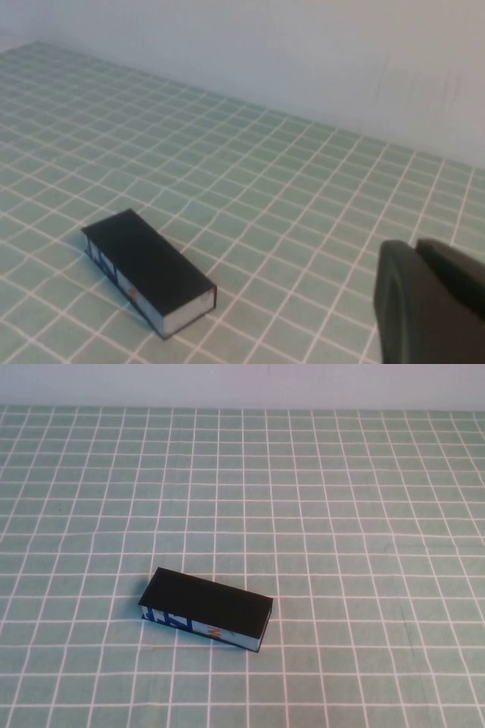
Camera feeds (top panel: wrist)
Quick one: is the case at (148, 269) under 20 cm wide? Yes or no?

yes

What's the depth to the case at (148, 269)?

about 0.511 m

